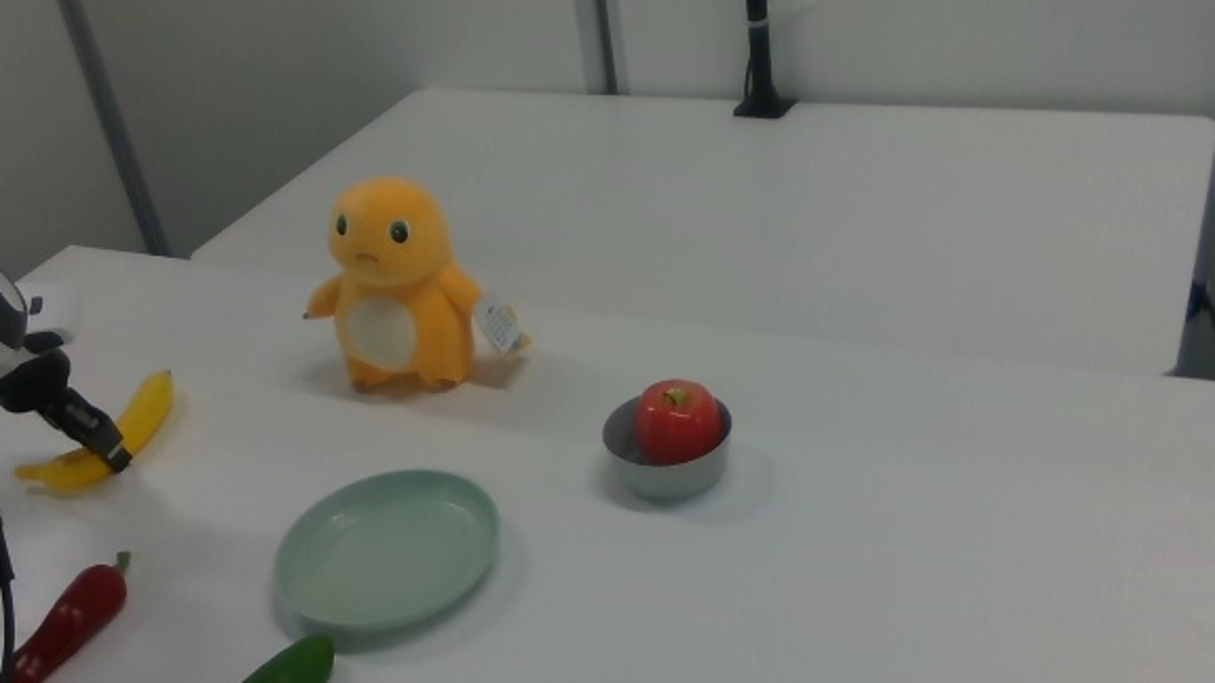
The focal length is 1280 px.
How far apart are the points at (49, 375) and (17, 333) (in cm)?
14.4
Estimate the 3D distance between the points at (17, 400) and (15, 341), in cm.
15.1
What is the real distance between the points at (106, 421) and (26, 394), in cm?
7.6
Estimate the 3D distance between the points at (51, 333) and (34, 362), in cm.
5.5
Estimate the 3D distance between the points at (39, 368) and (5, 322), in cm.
15.0
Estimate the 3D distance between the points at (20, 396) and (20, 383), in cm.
1.5
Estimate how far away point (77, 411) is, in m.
1.213
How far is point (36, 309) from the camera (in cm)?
114.5
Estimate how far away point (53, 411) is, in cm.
122.3
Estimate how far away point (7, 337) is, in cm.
103.7
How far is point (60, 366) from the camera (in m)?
1.199
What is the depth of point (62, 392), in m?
1.202
